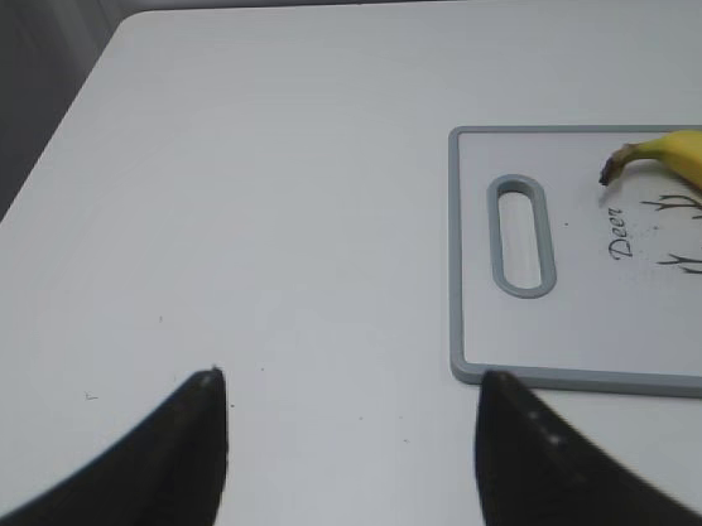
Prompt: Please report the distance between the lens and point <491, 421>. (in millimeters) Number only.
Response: 119

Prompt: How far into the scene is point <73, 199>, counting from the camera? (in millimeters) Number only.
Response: 503

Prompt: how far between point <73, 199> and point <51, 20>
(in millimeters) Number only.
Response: 386

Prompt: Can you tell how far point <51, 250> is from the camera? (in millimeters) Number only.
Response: 469

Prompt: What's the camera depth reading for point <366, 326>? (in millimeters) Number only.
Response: 401

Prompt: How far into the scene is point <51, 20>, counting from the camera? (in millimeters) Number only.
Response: 760

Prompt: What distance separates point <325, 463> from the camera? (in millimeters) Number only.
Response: 347

